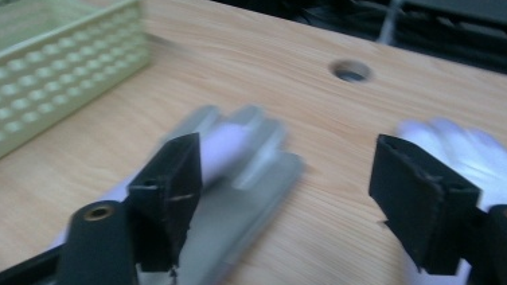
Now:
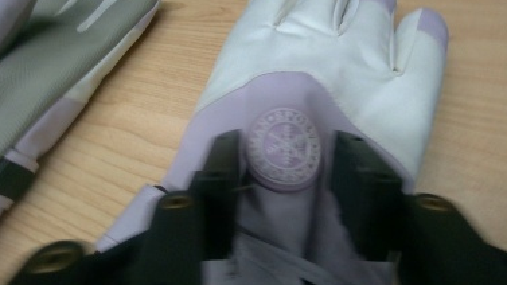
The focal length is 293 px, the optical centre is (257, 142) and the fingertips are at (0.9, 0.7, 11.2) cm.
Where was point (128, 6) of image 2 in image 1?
[281, 173]
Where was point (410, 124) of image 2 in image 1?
out of view
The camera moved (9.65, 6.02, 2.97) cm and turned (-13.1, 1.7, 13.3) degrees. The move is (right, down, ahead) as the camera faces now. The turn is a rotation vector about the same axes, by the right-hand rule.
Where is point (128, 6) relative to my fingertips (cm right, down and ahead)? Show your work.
In image 1: (281, 173)
Lens distortion: small
Corrected for the turn = (281, 173) rotated by (13.1, -1.7, -13.3) degrees = (271, 101)
Shift in x = 271 - 128 = 143 px
Pixels from centre = 271 - 257 = 14 px
Depth = (focal length * move right - pixels from centre * move ahead) / shift = (293 * 9.65 - 14 * 2.97) / 143 = (2827.45 - 41.58) / 143 = 2785.87 / 143 = 19.5 cm
Right of the camera = (x - centre x) * depth / focal length = (128 - 257) * 19.5 / 293 = -8.6 cm
Down from the camera = (y - centre y) * depth / focal length = (6 - 142) * 19.5 / 293 = -9.1 cm
From the fingertips = (right, down, depth) - fingertips = (-8.6, -9.1, 19.5) - (0.9, 0.7, 11.2) = (-9.5, -9.8, 8.3) cm
Between the fingers? no
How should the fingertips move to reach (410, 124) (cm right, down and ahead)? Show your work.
In image 1: out of view, so can't triangulate
Depth by eye: about 11.6 cm
Right of the camera = (x - centre x) * depth / focal length = (410 - 257) * 11.6 / 293 = 6.1 cm
Down from the camera = (y - centre y) * depth / focal length = (124 - 142) * 11.6 / 293 = -0.7 cm
From the fingertips = (right, down, depth) - fingertips = (6.1, -0.7, 11.6) - (0.9, 0.7, 11.2) = (5.2, -1.4, 0.4) cm
Between the fingers? no
